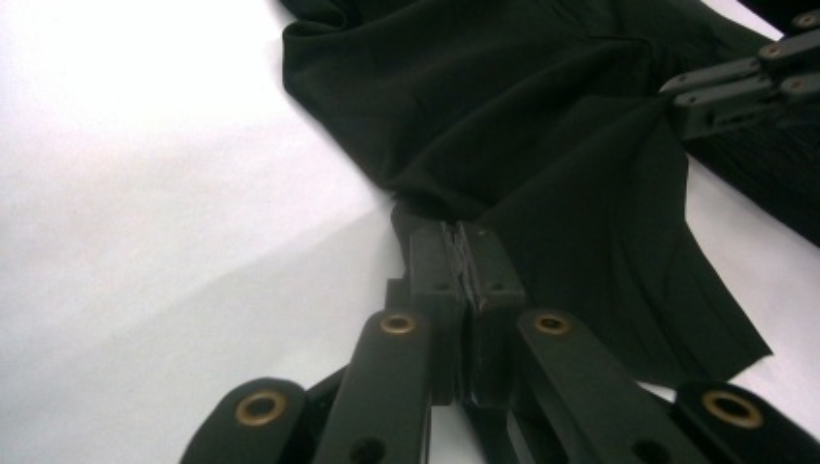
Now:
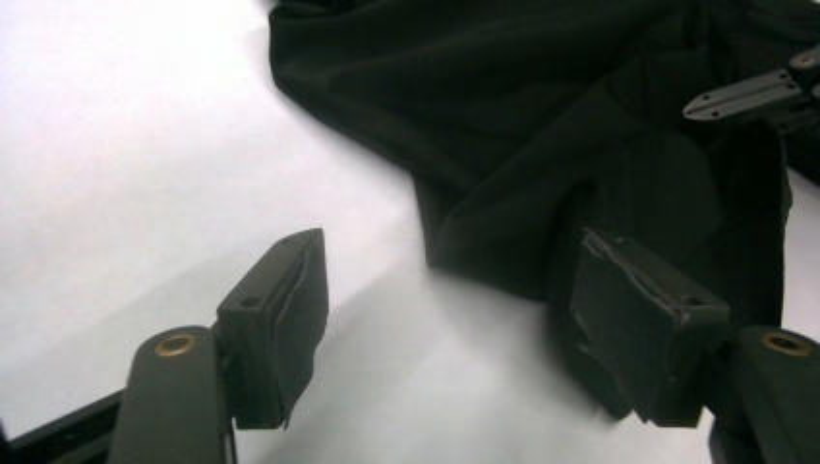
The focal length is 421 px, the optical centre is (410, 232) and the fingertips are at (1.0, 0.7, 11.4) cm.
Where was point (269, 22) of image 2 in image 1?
[283, 37]
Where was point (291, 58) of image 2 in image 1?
[303, 70]
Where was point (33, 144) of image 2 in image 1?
[74, 134]
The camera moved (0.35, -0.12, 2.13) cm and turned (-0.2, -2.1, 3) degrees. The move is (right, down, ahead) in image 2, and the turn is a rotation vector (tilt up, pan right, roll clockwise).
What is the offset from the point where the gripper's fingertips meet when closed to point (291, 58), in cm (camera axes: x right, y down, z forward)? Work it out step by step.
Same point in image 1: (303, 70)
Lens distortion: small
Without the rotation = (303, 70) rotated by (0.2, 2.1, -3) degrees = (311, 75)
Shift in x = 311 - 291 = 20 px
Pixels from centre = 311 - 410 = -99 px
Depth = (focal length * move right - pixels from centre * move ahead) / shift = (421 * 0.35 - (-99) * 2.13) / 20 = (147.35 - (-210.87)) / 20 = 358.22 / 20 = 17.9 cm
Right of the camera = (x - centre x) * depth / focal length = (291 - 410) * 17.9 / 421 = -5.1 cm
Down from the camera = (y - centre y) * depth / focal length = (58 - 232) * 17.9 / 421 = -7.4 cm
From the fingertips = (right, down, depth) - fingertips = (-5.1, -7.4, 17.9) - (1.0, 0.7, 11.4) = (-6.1, -8.1, 6.5) cm
Between the fingers? no
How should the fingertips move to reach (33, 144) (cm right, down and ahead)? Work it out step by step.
Same point in image 1: (74, 134)
Lens distortion: small
Without the rotation = (74, 134) rotated by (0.2, 2.1, -3) degrees = (94, 152)
Shift in x = 94 - 33 = 61 px
Pixels from centre = 94 - 410 = -316 px
Depth = (focal length * move right - pixels from centre * move ahead) / shift = (421 * 0.35 - (-316) * 2.13) / 61 = (147.35 - (-673.08)) / 61 = 820.43 / 61 = 13.4 cm
Right of the camera = (x - centre x) * depth / focal length = (33 - 410) * 13.4 / 421 = -12.0 cm
Down from the camera = (y - centre y) * depth / focal length = (144 - 232) * 13.4 / 421 = -2.8 cm
From the fingertips = (right, down, depth) - fingertips = (-12.0, -2.8, 13.4) - (1.0, 0.7, 11.4) = (-13.0, -3.5, 2.0) cm
Between the fingers? no
